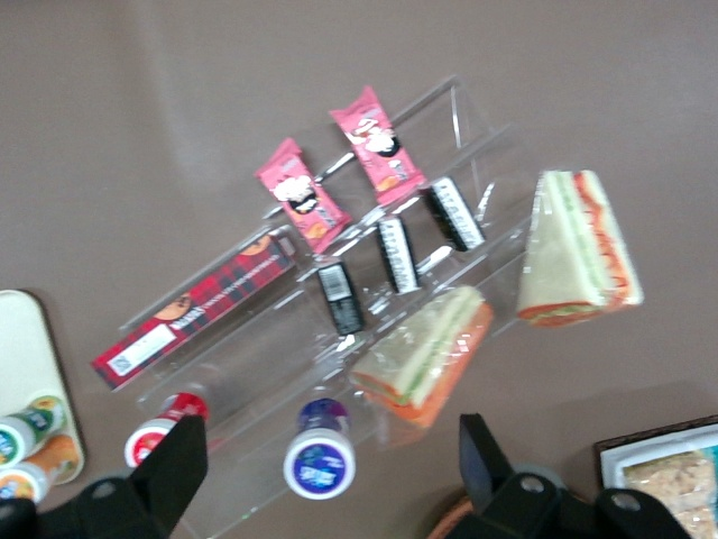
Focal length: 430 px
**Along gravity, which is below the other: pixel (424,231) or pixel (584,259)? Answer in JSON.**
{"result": "pixel (424,231)"}

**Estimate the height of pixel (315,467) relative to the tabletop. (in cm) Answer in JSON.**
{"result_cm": 23.1}

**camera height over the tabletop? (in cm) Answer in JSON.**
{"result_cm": 55.8}

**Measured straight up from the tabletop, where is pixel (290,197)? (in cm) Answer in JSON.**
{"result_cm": 6.7}

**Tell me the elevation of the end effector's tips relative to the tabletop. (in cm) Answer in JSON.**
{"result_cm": 41.0}

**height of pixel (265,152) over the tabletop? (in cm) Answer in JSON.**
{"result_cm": 0.0}

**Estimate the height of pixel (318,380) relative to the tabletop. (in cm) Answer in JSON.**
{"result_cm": 1.7}

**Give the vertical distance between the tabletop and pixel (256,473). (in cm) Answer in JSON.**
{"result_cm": 2.1}

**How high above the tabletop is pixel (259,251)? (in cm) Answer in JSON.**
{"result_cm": 10.9}

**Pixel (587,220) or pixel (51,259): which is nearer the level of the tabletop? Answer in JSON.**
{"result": "pixel (51,259)"}

